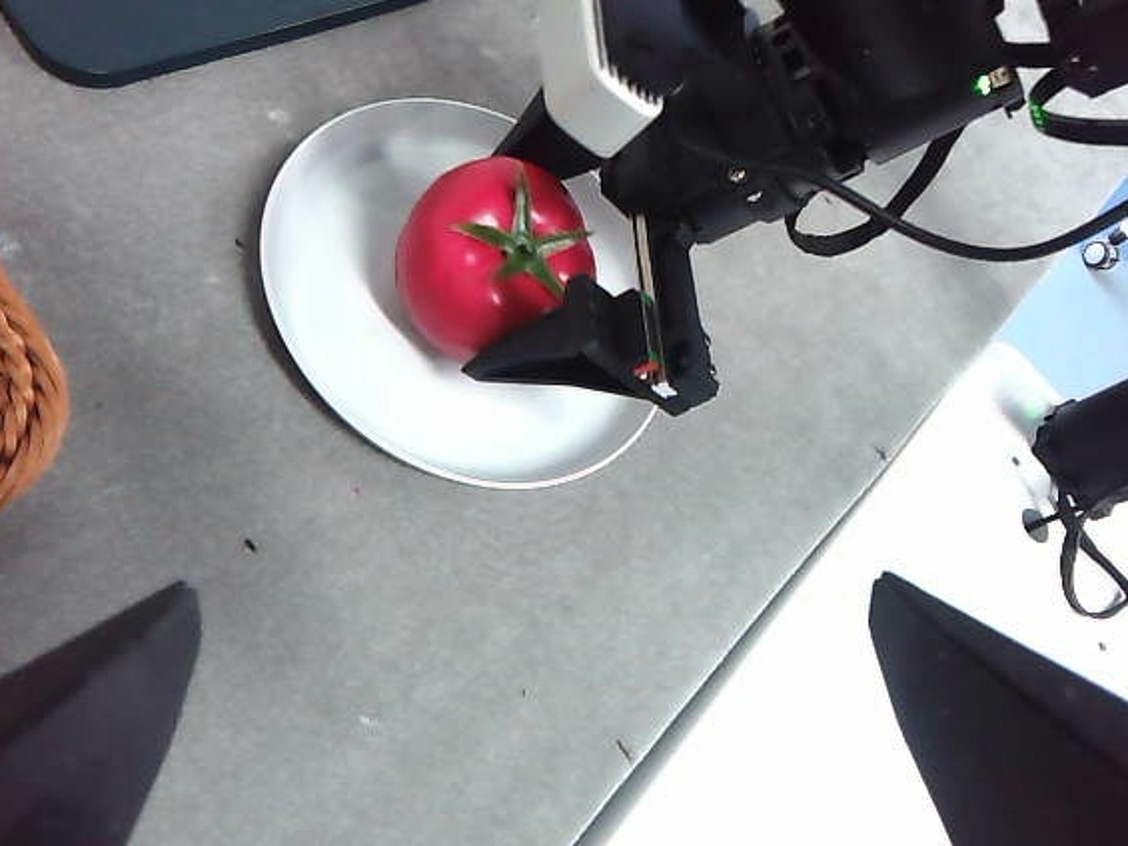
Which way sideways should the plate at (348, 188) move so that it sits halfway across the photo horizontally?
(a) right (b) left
a
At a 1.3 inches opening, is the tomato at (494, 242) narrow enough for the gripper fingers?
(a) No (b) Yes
a
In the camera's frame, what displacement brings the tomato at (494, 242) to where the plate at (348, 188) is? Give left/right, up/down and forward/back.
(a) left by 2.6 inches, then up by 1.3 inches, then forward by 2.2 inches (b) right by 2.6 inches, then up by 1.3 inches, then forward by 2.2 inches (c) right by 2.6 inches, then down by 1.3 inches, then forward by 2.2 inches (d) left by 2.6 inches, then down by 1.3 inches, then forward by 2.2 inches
a
